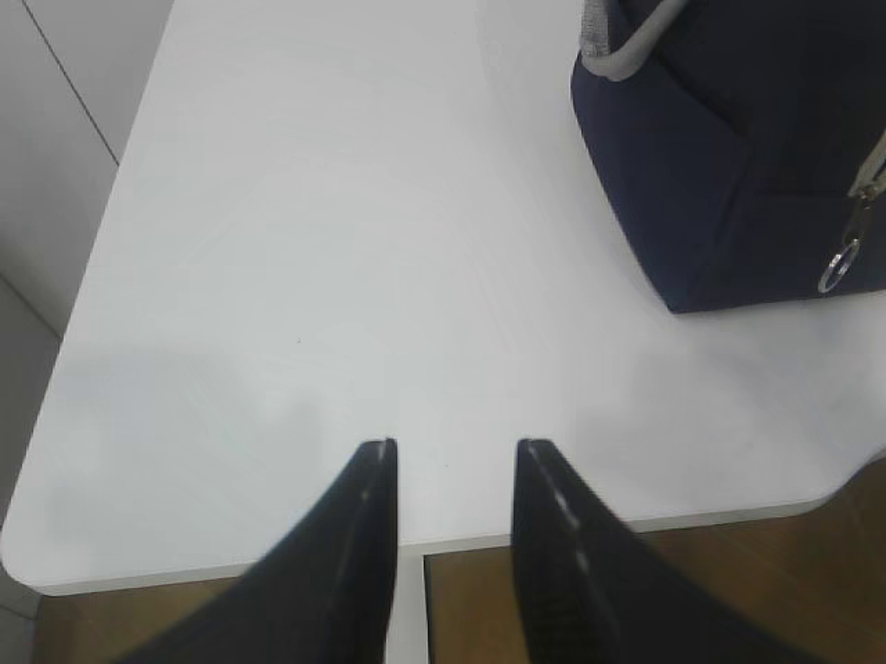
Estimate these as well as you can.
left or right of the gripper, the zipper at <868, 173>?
right

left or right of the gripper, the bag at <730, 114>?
right

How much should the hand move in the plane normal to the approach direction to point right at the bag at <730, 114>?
right: 5 inches and up: 2 inches

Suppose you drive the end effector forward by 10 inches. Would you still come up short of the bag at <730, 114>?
no

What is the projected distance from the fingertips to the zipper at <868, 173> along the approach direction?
8 inches

